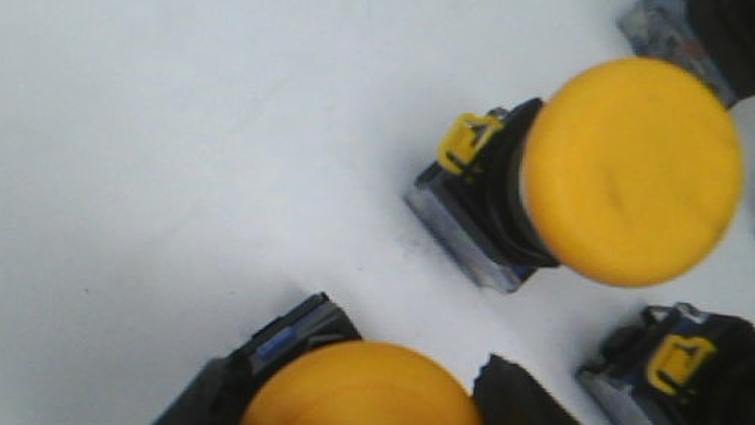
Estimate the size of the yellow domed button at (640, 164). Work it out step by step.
Actual size: about 3.7 cm
Opposite edges: (553, 252), (711, 94)
Apparent size = sqrt((711 - 553)^2 + (252 - 94)^2) = 223 px
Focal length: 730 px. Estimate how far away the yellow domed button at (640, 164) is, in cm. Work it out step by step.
Distance from the camera = focal length * actual size / apparent size = 730 * 3.7 / 223 = 12.1 cm
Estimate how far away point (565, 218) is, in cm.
11.7
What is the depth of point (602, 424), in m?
0.20
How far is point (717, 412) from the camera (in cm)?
15.6
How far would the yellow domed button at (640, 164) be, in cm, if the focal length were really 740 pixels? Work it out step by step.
Distance from the camera = focal length * actual size / apparent size = 740 * 3.7 / 223 = 12.3 cm
